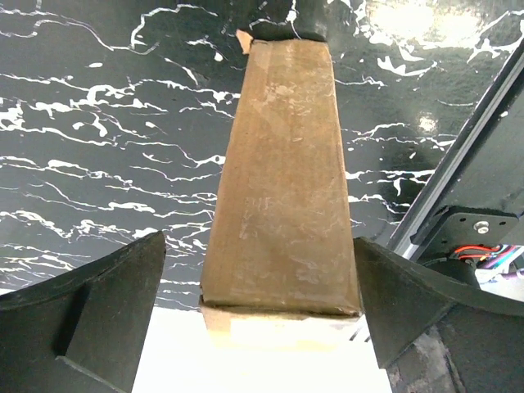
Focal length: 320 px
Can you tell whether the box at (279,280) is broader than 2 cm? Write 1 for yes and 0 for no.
1

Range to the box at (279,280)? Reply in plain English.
Measured from the camera, the box at (279,280) is 10.0 cm away.

